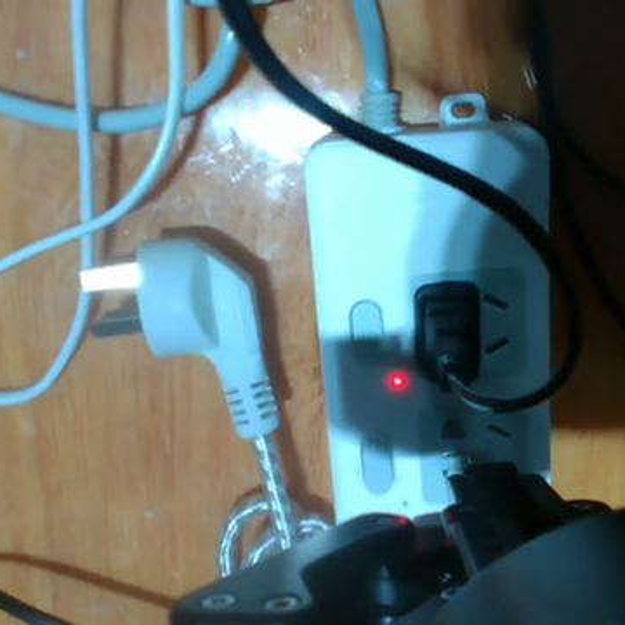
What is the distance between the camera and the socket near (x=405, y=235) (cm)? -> 22.6 cm
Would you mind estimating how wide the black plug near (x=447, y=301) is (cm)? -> 1.8 cm
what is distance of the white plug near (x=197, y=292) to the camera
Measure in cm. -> 23.2 cm
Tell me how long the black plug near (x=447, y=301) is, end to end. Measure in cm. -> 3.2 cm
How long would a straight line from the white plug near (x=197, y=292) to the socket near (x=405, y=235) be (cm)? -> 6.4 cm
